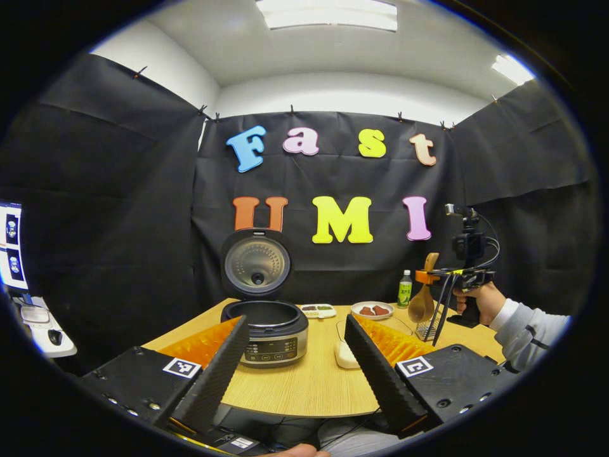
Query: is pixel (x=373, y=365) nearer to camera compared to pixel (x=250, y=105)
[A] Yes
[B] No
Result: A
Query: How far is pixel (x=421, y=121) located from pixel (x=396, y=245)?
[A] 109.1 cm
[B] 52.0 cm
Result: A
Query: what is distance of pixel (x=396, y=245) to the camera
[A] 103.6 cm
[B] 431.7 cm
[C] 211.5 cm
Result: A
Query: How far away does pixel (x=165, y=200) sit from the point where this was shot?
[A] 182.5 cm
[B] 61.3 cm
[C] 126.8 cm
[D] 88.2 cm
Result: D
Query: What's the distance between pixel (x=373, y=365) and pixel (x=380, y=139)?
[A] 193.1 cm
[B] 133.4 cm
[C] 405.0 cm
[D] 279.7 cm
Result: B
